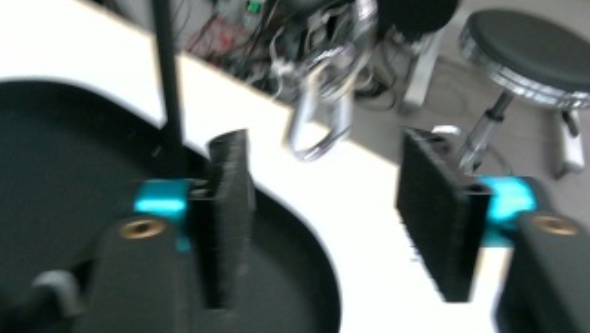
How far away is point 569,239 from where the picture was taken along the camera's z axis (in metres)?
0.069

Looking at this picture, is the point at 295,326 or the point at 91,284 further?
the point at 295,326

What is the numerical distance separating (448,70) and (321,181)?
1.662 metres

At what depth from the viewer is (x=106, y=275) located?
61 mm

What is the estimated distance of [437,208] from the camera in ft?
0.295

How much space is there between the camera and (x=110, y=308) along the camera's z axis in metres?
0.055

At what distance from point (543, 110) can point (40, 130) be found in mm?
1874

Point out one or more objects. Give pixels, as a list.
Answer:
- blurred silver carabiner (326, 102)

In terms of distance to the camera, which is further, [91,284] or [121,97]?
[121,97]

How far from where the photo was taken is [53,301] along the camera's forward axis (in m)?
0.066

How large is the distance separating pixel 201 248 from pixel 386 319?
18.1 centimetres

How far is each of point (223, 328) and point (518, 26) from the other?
0.919 metres

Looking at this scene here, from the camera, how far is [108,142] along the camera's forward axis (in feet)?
0.948

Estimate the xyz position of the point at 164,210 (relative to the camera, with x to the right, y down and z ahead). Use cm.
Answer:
(-2.8, 0.9, 8.4)

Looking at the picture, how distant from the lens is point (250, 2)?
1.491 metres

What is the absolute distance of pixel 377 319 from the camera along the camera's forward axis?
0.765 feet

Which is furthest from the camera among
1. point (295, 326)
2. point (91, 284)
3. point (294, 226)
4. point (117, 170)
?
point (117, 170)

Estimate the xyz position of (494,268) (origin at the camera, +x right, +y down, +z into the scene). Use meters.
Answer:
(0.139, 0.071, 0.273)
